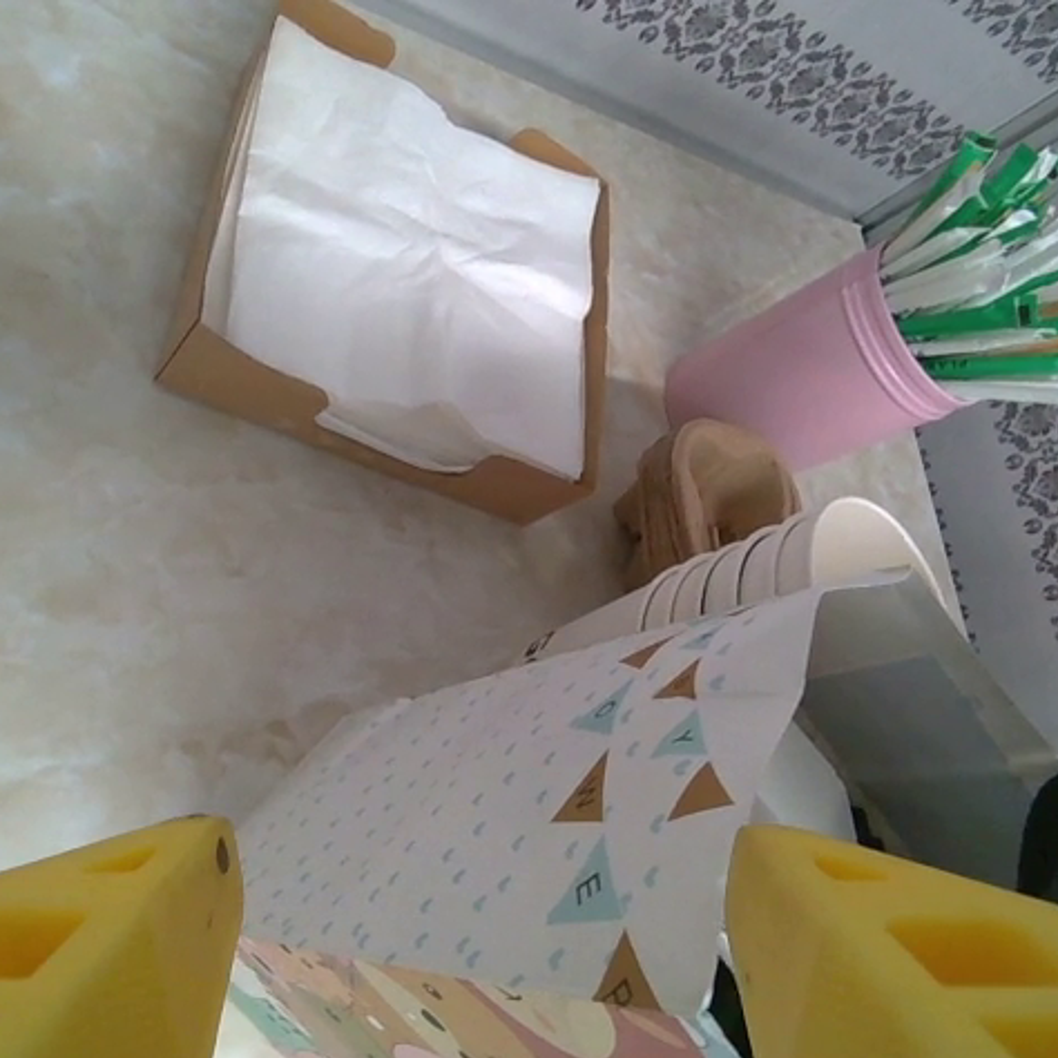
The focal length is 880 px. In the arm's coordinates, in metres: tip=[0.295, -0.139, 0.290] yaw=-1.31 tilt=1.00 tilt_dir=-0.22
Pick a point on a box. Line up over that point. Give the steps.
Box: pixel (228, 378)
Spot straight below the gripper: (17, 883)
Gap right in the image ≈ 0.038 m
Gap up in the image ≈ 0.199 m
Image right, in the arm's axes = (cos(yaw), sin(yaw)) = (cos(-1.31), sin(-1.31)) = (0.258, -0.966)
Image up, in the arm's axes = (-sin(yaw), cos(yaw)) = (0.966, 0.258)
Move = gap right · image right + gap up · image up = 0.038 · (0.258, -0.966) + 0.199 · (0.966, 0.258) = (0.202, 0.015) m
Goal = tip + move = (0.295, -0.139) + (0.202, 0.015) = (0.497, -0.124) m
Length of the move = √(0.202² + 0.015²) = 0.203 m
Lined up before the move (within 0.02 m)? 0.203 ≥ 0.02, so no
